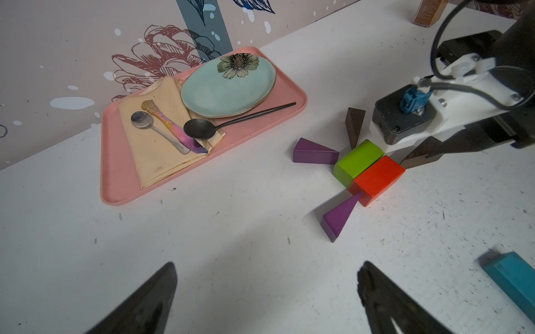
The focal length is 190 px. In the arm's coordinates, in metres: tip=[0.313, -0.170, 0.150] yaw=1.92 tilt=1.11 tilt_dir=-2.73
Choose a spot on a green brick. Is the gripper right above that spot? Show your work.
Green brick: pixel (366, 153)
Spot straight below the gripper: (282, 291)
Offset right in the picture ≈ 0.123 m
Offset up in the picture ≈ 0.142 m
Picture right, in the arm's axes = (cos(yaw), sin(yaw)) = (cos(1.92), sin(1.92)) = (-0.342, 0.940)
Picture up, in the arm's axes = (-sin(yaw), cos(yaw)) = (-0.940, -0.342)
Move = offset right · picture right + offset up · picture up = 0.123 · (-0.342, 0.940) + 0.142 · (-0.940, -0.342) = (-0.176, 0.067) m
New position = tip + move = (0.313, -0.170) + (-0.176, 0.067) = (0.137, -0.103) m
Distance to move = √((-0.176)² + 0.067²) = 0.188 m
Lined up (within 0.02 m)? 0.188 ≥ 0.02, so no
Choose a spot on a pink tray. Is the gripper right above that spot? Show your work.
Pink tray: pixel (121, 189)
Spot straight below the gripper: (282, 291)
Offset right in the picture ≈ -0.254 m
Offset up in the picture ≈ 0.134 m
Picture right, in the arm's axes = (cos(yaw), sin(yaw)) = (cos(1.92), sin(1.92)) = (-0.342, 0.940)
Picture up, in the arm's axes = (-sin(yaw), cos(yaw)) = (-0.940, -0.342)
Move = offset right · picture right + offset up · picture up = -0.254 · (-0.342, 0.940) + 0.134 · (-0.940, -0.342) = (-0.039, -0.285) m
New position = tip + move = (0.313, -0.170) + (-0.039, -0.285) = (0.274, -0.455) m
Distance to move = √((-0.039)² + (-0.285)²) = 0.288 m
Lined up (within 0.02 m)? 0.288 ≥ 0.02, so no
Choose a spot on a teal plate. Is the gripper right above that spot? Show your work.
Teal plate: pixel (233, 82)
Spot straight below the gripper: (282, 291)
Offset right in the picture ≈ -0.085 m
Offset up in the picture ≈ 0.360 m
Picture right, in the arm's axes = (cos(yaw), sin(yaw)) = (cos(1.92), sin(1.92)) = (-0.342, 0.940)
Picture up, in the arm's axes = (-sin(yaw), cos(yaw)) = (-0.940, -0.342)
Move = offset right · picture right + offset up · picture up = -0.085 · (-0.342, 0.940) + 0.360 · (-0.940, -0.342) = (-0.309, -0.203) m
New position = tip + move = (0.313, -0.170) + (-0.309, -0.203) = (0.004, -0.373) m
Distance to move = √((-0.309)² + (-0.203)²) = 0.370 m
Lined up (within 0.02 m)? 0.370 ≥ 0.02, so no
